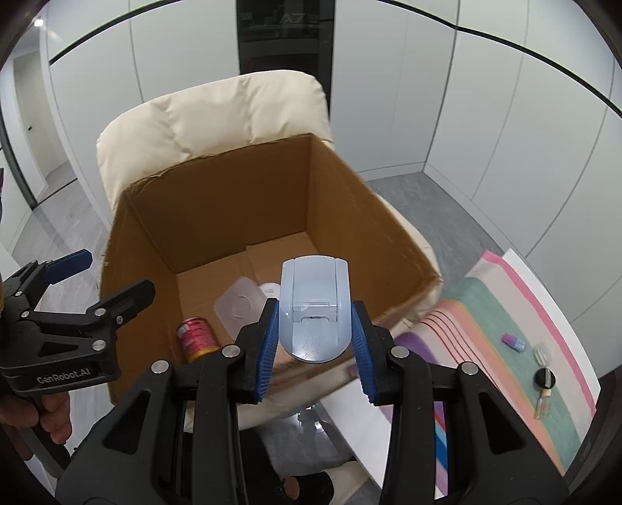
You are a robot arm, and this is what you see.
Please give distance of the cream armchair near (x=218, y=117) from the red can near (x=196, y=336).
I get 40.7 centimeters.
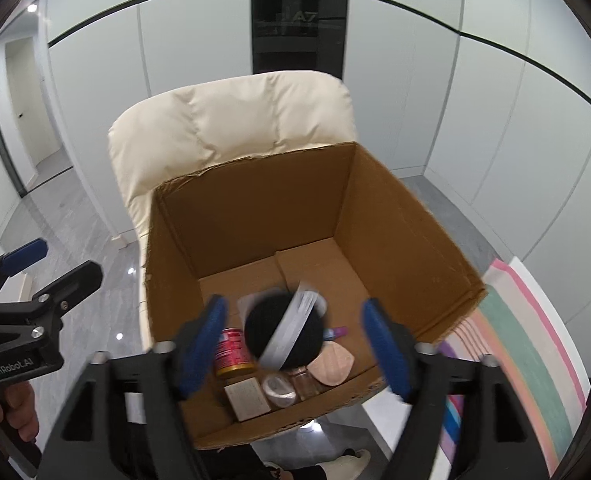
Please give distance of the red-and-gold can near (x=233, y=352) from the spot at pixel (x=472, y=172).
I get 142.5 centimeters.
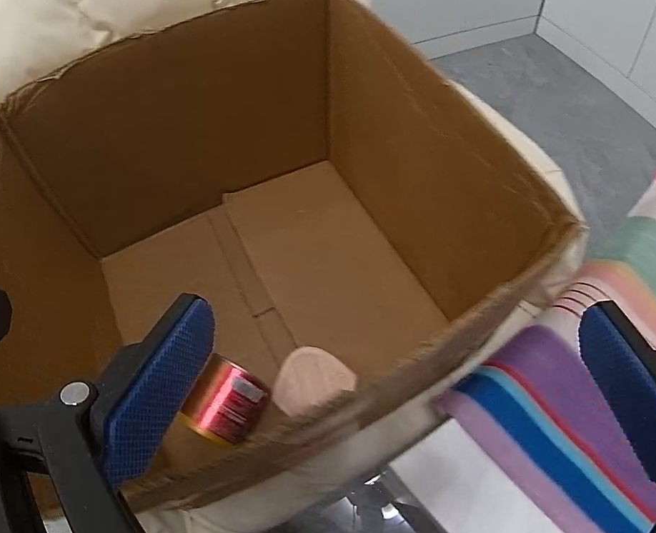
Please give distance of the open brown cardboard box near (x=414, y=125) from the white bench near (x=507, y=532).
I get 30.4 centimeters.
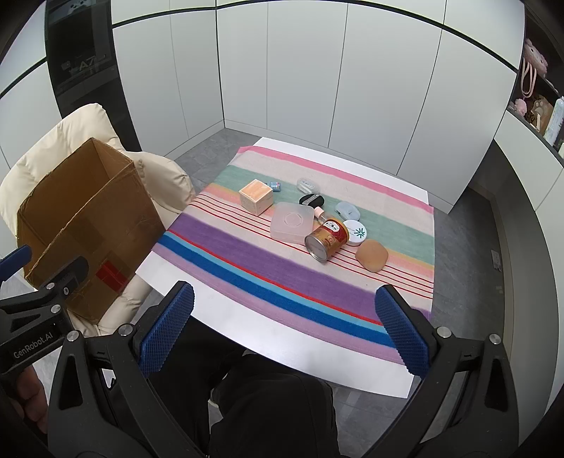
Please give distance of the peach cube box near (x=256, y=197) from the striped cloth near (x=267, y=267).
I get 13.9 centimeters.
